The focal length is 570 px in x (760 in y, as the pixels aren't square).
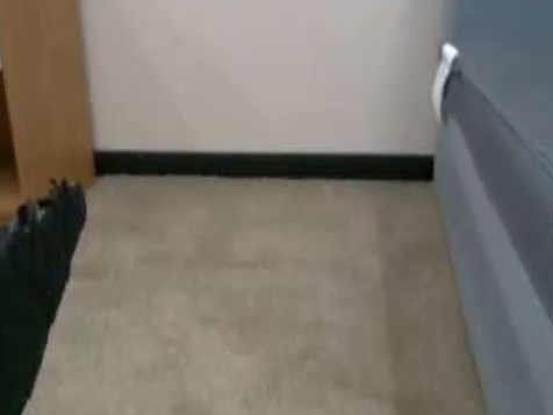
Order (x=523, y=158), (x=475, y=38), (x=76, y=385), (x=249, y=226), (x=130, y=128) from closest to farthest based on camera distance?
(x=523, y=158) → (x=76, y=385) → (x=475, y=38) → (x=249, y=226) → (x=130, y=128)

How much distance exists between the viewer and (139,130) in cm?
138.1

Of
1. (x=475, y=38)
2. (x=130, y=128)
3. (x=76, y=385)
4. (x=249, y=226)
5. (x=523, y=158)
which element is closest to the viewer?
(x=523, y=158)

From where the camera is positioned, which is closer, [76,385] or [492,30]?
[76,385]

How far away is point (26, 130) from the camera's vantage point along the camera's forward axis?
110.0 centimetres

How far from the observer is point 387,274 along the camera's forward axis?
40.77 inches

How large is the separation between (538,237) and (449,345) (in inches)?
16.19

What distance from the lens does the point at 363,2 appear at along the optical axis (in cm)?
124.6

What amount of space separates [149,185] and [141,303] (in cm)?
42.9

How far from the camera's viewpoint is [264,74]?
1.313m

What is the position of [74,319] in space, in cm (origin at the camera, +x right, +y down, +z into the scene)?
(-33.5, 13.9, 94.0)

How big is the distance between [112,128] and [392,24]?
68.9 cm

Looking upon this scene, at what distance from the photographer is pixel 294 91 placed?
1.315 meters

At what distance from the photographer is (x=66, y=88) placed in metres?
1.251

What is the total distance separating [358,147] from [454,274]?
0.429 meters

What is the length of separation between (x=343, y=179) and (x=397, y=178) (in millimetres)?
128

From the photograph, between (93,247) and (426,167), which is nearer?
(93,247)

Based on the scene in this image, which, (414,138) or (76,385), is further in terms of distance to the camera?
(414,138)

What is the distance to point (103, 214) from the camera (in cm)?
124.6

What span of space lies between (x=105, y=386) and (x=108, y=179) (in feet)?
2.138

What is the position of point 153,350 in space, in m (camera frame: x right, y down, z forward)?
(-0.190, 0.166, 0.879)

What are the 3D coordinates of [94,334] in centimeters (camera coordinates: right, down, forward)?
(-29.3, 15.3, 91.1)

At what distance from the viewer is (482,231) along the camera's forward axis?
0.690 metres
